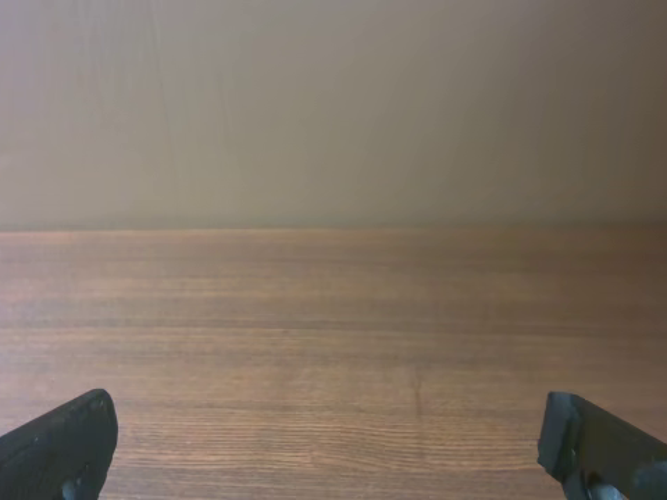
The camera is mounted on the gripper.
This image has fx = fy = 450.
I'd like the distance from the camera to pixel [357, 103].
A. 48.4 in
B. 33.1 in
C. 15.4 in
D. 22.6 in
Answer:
D
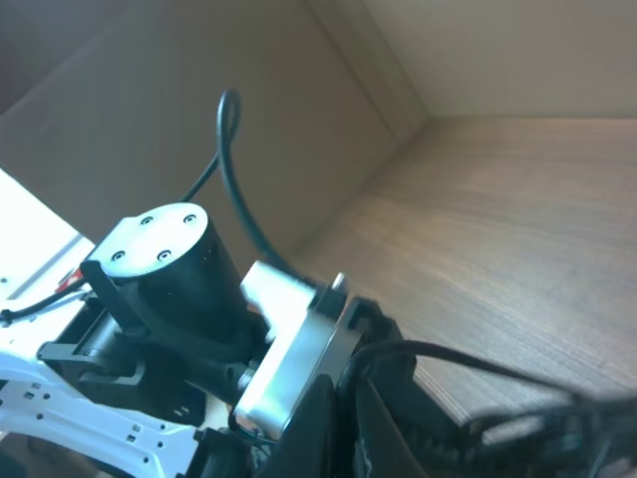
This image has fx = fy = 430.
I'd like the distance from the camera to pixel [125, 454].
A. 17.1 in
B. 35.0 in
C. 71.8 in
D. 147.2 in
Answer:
A
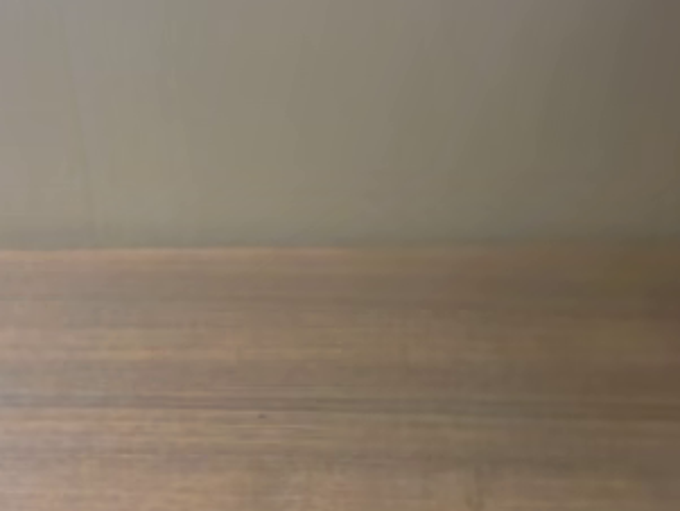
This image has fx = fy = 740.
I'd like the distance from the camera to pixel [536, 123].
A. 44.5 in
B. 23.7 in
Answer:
B
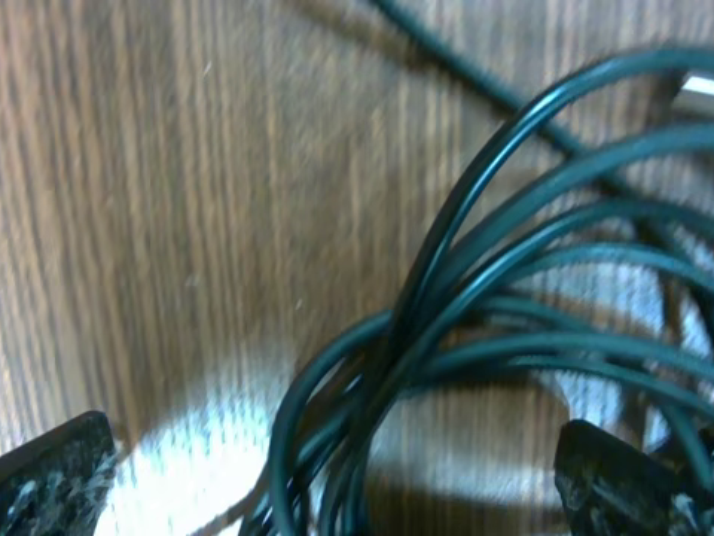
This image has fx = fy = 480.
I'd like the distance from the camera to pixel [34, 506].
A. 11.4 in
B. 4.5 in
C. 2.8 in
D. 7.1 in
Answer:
C
